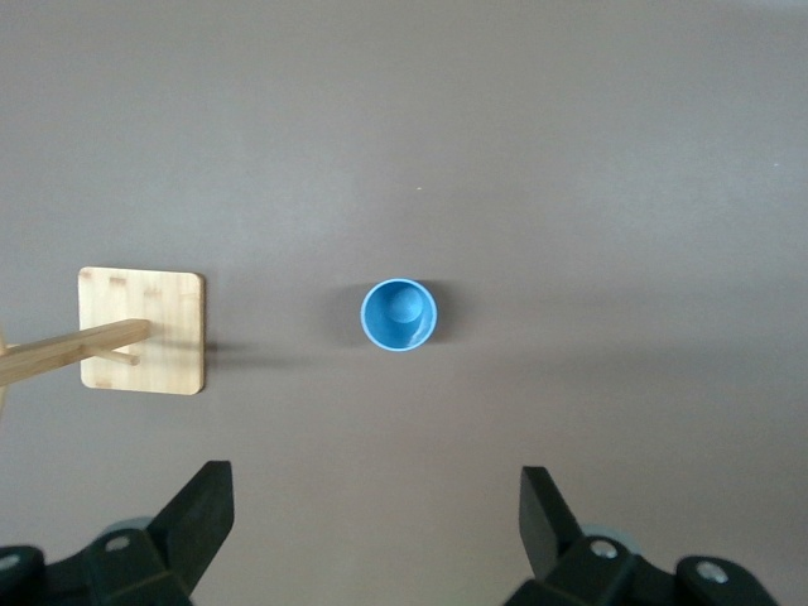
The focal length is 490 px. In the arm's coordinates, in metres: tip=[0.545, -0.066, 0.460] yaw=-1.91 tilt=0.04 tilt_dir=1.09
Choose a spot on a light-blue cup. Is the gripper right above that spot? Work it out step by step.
Light-blue cup: pixel (399, 309)
Spot straight below the gripper: (413, 330)
Offset right in the picture: about -0.017 m
Offset up in the picture: about 0.024 m
Picture right, in the arm's axes = (cos(yaw), sin(yaw)) = (cos(-1.91), sin(-1.91)) = (-0.333, -0.943)
Picture up, in the arm's axes = (-sin(yaw), cos(yaw)) = (0.943, -0.333)
Move = offset right * picture right + offset up * picture up = -0.017 * (-0.333, -0.943) + 0.024 * (0.943, -0.333) = (0.028, 0.008) m
Goal = tip + move = (0.545, -0.066) + (0.028, 0.008) = (0.573, -0.058) m
Length of the move = sqrt(0.028^2 + 0.008^2) = 0.029 m
Lined up (within 0.02 m)? 0.029 >= 0.02, so no
